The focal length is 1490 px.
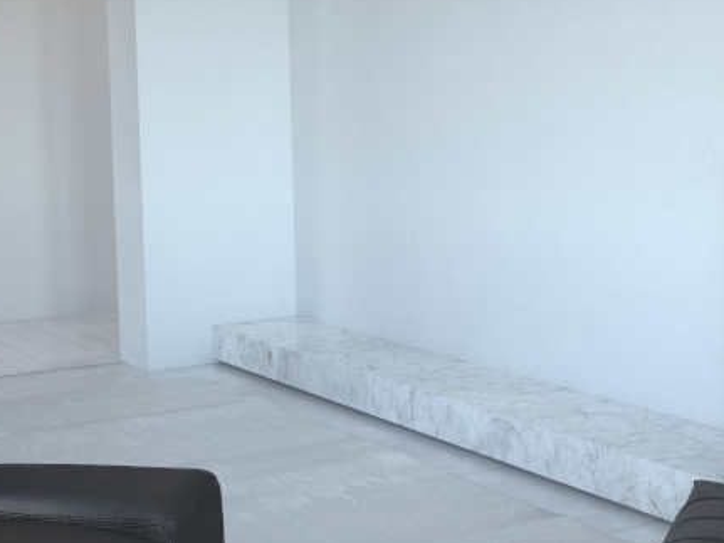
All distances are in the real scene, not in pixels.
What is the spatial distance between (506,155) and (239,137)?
1514 mm

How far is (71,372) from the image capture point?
588 centimetres

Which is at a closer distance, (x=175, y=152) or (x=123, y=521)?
(x=123, y=521)

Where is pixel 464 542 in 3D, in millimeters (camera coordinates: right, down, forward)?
(245, 645, 3590)

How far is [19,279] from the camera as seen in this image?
7.20m

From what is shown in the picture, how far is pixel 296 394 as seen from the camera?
17.6 ft

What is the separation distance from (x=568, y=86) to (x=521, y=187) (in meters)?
0.40

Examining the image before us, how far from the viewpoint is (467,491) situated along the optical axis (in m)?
4.03

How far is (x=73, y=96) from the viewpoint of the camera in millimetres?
7244

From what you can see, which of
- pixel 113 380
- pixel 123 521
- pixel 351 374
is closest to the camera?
pixel 123 521

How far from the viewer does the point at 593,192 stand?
4428 mm

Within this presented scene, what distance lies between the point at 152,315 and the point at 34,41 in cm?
196

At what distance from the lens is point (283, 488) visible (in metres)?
4.10

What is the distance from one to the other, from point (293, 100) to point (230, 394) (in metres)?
1.33

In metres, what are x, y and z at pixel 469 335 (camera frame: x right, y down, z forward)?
(0.36, 0.22, 5.07)

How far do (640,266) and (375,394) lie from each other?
1.05 meters

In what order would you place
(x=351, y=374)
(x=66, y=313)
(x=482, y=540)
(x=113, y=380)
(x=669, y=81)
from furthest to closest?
(x=66, y=313), (x=113, y=380), (x=351, y=374), (x=669, y=81), (x=482, y=540)

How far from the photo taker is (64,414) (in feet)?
16.7

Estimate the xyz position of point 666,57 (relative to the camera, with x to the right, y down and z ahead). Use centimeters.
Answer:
(84, -59, 410)

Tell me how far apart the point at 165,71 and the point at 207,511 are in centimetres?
347

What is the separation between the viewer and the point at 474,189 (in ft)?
16.3

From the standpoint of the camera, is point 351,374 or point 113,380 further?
point 113,380

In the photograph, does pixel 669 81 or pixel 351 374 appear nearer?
pixel 669 81
